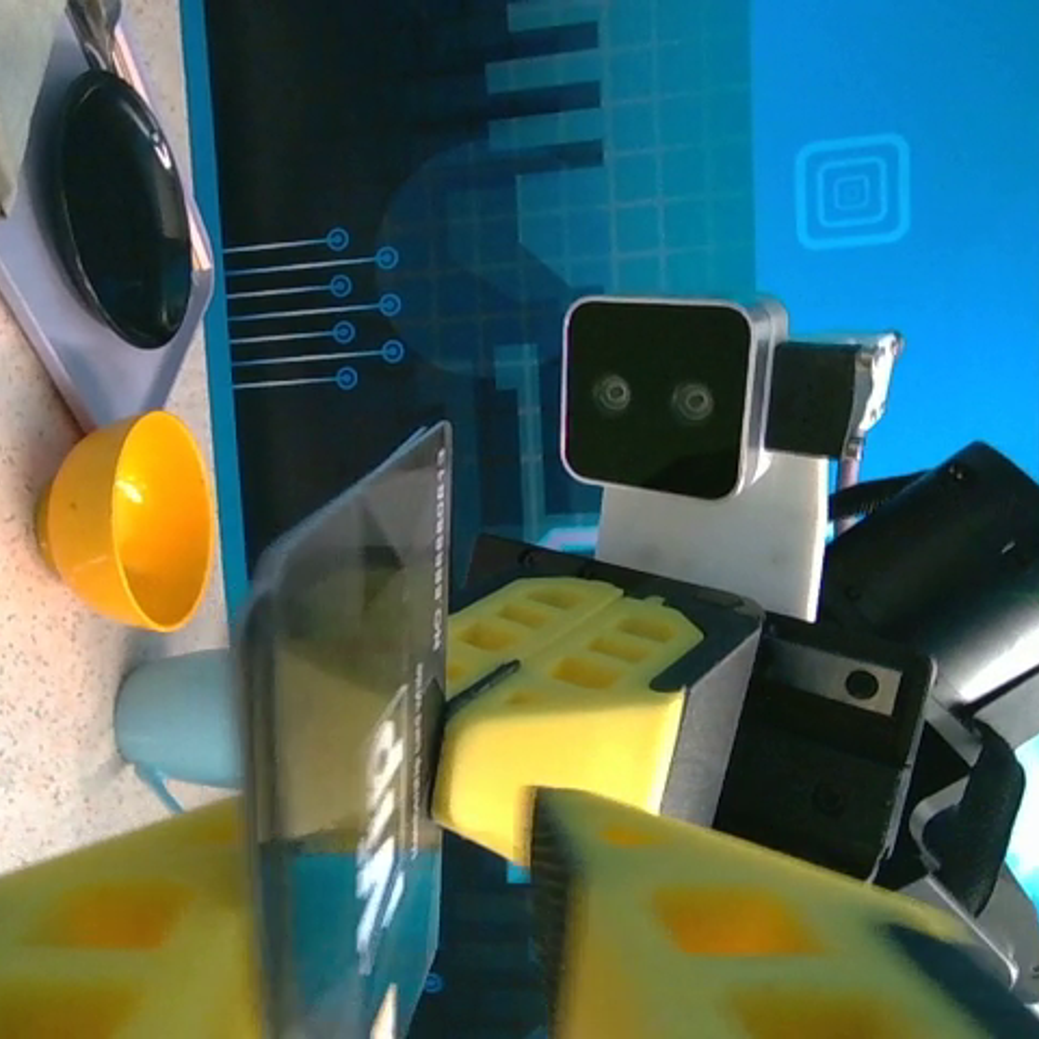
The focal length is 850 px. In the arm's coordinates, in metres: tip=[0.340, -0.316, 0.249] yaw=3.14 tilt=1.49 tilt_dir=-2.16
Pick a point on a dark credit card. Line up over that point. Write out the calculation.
Dark credit card: pixel (345, 737)
Going straight down, the gripper lands at: (379, 828)
Gap right in the image ~ -0.021 m
Gap up in the image ~ 0.005 m
Image right, in the arm's axes = (cos(yaw), sin(yaw)) = (cos(3.14), sin(3.14)) = (-1.000, 0.002)
Image up, in the arm's axes = (-sin(yaw), cos(yaw)) = (-0.002, -1.000)
Move = gap right * image right + gap up * image up = -0.021 * (-1.000, 0.002) + 0.005 * (-0.002, -1.000) = (0.021, -0.005) m
New position = tip + move = (0.340, -0.316) + (0.021, -0.005) = (0.361, -0.321) m
Distance to move = sqrt(0.021**2 + (-0.005)**2) = 0.022 m
Lined up before moving (within 0.02 m)? 0.022 >= 0.02, so no
